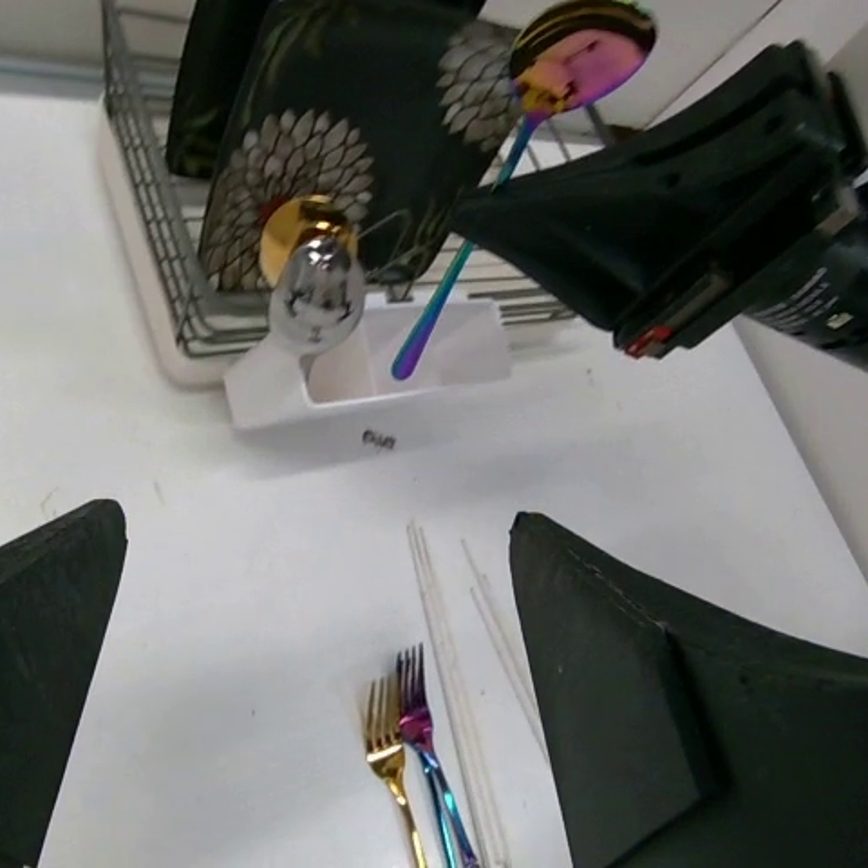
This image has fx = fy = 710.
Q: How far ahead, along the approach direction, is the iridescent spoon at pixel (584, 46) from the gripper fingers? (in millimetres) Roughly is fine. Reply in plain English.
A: Moving straight along its axis, the tool tip reaches the level of the iridescent spoon at pixel (584, 46) after 146mm.
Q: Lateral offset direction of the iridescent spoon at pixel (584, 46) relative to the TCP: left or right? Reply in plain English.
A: Compared with the jaws, the iridescent spoon at pixel (584, 46) is off to the right.
